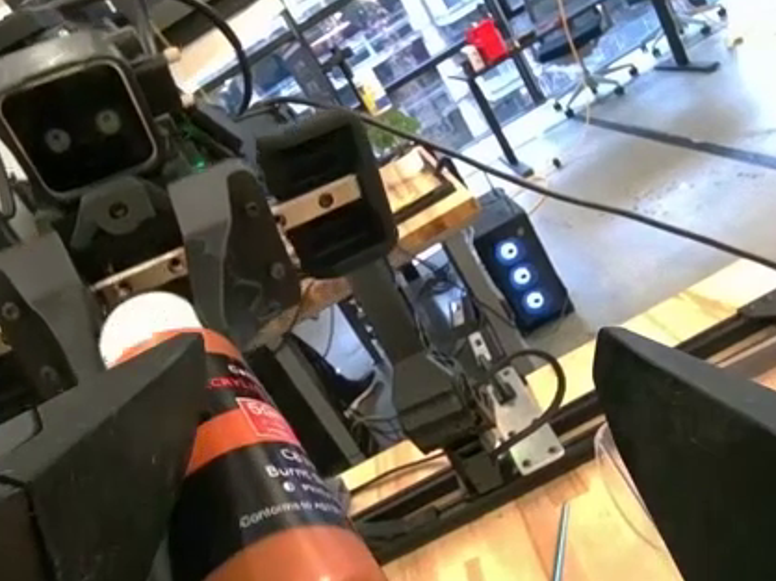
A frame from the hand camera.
The white-capped red paint bottle: does the gripper go up or down in its camera picture to point straight at it?
Answer: down
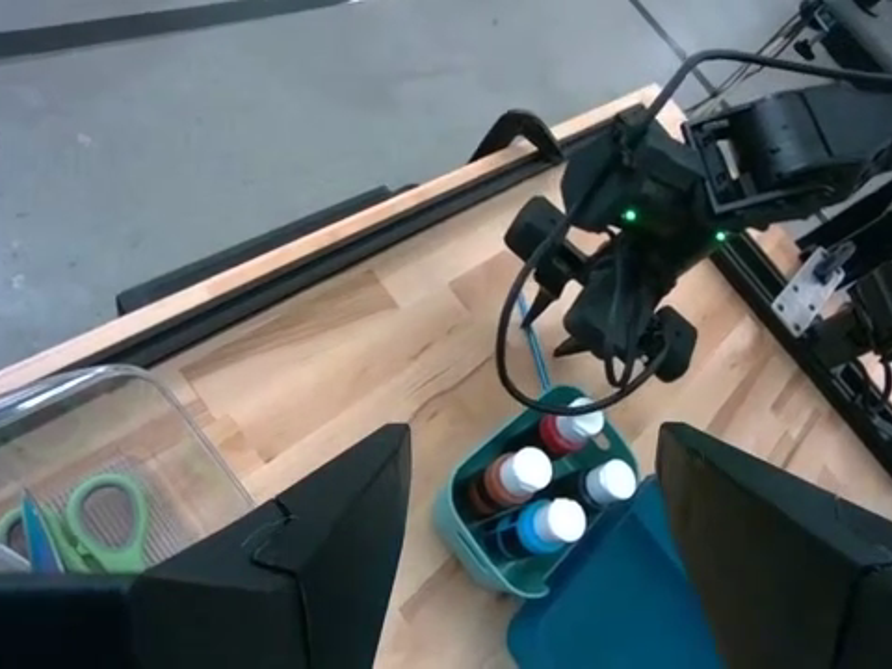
The green scissors: does the gripper go up or down in its camera picture to point straight at it?
Answer: down
